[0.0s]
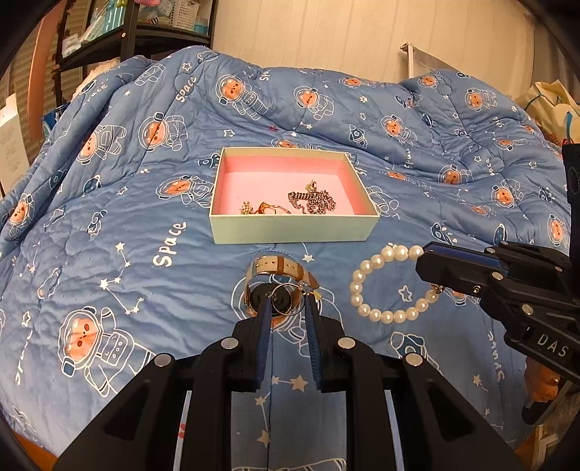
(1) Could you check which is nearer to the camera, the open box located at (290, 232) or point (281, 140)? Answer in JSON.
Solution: {"value": "open box located at (290, 232)"}
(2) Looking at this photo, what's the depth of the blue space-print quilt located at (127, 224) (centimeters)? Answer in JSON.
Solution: {"value_cm": 24.3}
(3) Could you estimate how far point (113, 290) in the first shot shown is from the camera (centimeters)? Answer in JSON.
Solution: {"value_cm": 17.8}
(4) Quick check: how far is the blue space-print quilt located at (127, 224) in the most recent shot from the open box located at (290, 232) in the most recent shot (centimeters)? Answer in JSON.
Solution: {"value_cm": 22.2}
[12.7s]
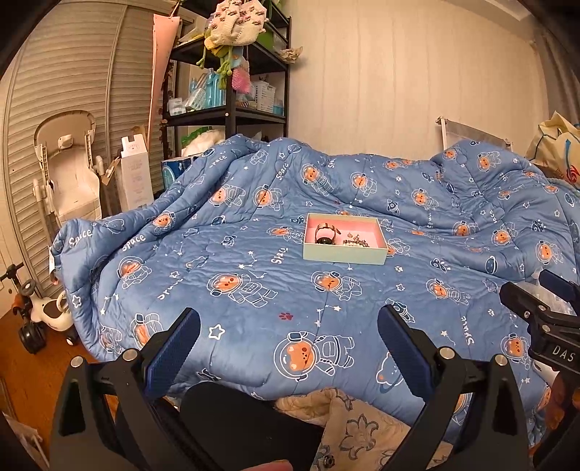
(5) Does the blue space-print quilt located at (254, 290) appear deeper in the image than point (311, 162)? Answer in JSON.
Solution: {"value": false}
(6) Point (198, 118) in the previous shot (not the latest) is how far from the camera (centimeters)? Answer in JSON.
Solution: {"value_cm": 39.5}
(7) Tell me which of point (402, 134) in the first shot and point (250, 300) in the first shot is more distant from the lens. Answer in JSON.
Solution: {"value": "point (402, 134) in the first shot"}
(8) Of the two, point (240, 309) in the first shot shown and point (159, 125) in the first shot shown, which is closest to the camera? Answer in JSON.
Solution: {"value": "point (240, 309) in the first shot shown"}
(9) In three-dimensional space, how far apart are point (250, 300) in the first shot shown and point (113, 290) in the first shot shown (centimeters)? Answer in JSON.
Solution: {"value_cm": 15.2}
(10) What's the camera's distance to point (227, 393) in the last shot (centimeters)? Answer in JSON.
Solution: {"value_cm": 25.7}
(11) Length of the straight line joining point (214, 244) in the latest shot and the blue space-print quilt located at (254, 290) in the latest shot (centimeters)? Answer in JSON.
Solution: {"value_cm": 21.8}
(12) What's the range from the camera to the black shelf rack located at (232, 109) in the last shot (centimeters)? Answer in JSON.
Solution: {"value_cm": 86.9}
